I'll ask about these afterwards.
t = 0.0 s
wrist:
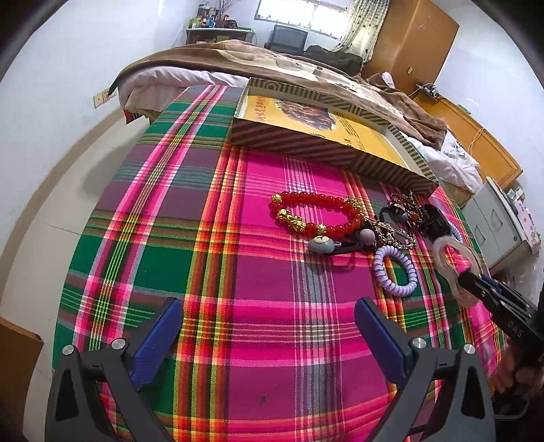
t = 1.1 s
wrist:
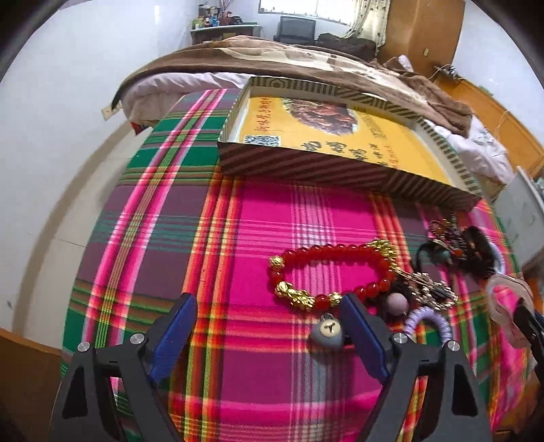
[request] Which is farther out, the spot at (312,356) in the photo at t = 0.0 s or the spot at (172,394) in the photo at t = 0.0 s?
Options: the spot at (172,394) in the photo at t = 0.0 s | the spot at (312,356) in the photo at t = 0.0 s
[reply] the spot at (312,356) in the photo at t = 0.0 s
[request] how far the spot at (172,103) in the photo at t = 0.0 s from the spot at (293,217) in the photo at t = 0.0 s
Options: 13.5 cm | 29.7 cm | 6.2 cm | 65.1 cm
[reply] 29.7 cm
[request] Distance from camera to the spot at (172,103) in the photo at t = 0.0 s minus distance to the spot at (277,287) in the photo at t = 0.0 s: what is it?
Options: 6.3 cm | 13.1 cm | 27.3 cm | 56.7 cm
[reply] 13.1 cm
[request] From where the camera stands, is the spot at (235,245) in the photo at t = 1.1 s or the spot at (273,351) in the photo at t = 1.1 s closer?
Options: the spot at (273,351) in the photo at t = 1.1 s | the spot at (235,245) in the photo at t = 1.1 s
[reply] the spot at (273,351) in the photo at t = 1.1 s
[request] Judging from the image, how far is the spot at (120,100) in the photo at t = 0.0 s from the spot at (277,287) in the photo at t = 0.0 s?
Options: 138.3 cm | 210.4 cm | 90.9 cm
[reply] 90.9 cm
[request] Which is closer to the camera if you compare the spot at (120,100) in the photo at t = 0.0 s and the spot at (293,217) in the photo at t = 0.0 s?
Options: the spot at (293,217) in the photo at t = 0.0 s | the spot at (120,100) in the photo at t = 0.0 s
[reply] the spot at (293,217) in the photo at t = 0.0 s
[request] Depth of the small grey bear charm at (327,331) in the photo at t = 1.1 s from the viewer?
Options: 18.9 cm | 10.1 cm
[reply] 10.1 cm
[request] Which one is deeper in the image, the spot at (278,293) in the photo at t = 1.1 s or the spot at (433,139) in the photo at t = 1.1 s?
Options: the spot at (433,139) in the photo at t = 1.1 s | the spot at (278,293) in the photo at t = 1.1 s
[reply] the spot at (433,139) in the photo at t = 1.1 s
